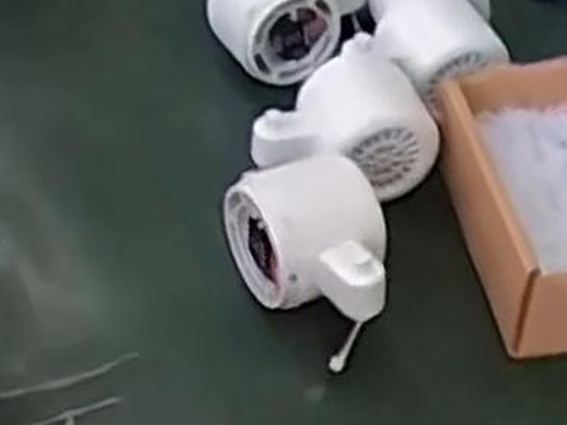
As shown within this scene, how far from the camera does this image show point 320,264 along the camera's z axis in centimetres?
44.6

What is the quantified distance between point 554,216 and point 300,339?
0.135 metres

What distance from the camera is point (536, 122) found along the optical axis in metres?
0.530

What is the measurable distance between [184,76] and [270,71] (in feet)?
0.181

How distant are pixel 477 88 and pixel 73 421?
24.7 centimetres

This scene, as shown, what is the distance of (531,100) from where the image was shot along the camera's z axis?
1.767ft

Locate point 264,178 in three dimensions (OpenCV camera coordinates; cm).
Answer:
(-0.8, -1.4, 47.4)

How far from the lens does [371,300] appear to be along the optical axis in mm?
442

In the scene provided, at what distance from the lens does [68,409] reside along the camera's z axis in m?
0.444

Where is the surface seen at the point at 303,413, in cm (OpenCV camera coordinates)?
(0.8, 8.3, 45.4)

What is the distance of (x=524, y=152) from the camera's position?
0.524 m

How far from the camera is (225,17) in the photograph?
0.588 m

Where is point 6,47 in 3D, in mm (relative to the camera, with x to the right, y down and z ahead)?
(-169, -101, 688)

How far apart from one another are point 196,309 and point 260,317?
0.033 m

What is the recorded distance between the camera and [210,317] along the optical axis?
49.3cm

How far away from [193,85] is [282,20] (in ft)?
0.234

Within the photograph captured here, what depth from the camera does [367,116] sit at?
50.4 cm
